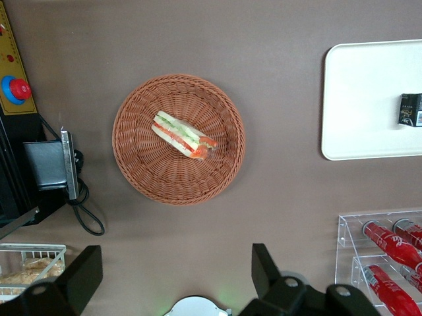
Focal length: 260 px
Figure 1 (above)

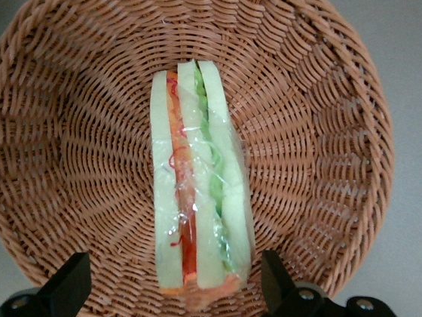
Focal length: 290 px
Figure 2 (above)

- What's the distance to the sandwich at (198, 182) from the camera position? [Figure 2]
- 153 mm
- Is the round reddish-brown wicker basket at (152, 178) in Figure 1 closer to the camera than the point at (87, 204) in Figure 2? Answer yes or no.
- No
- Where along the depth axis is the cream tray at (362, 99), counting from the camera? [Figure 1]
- 595 mm
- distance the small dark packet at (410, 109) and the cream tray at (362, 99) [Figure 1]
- 100 mm
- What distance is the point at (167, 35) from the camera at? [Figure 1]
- 563 mm
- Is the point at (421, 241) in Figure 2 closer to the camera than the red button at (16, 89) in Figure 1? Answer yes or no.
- Yes
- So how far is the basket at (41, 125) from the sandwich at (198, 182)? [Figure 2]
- 163 mm
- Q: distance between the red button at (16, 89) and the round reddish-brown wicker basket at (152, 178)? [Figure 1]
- 332 mm
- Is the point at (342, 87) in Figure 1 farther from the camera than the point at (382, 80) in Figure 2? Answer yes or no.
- Yes
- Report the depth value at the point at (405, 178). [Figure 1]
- 645 mm
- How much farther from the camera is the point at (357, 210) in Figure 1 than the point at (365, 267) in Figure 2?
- 403 mm
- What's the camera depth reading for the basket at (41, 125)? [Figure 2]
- 240 mm
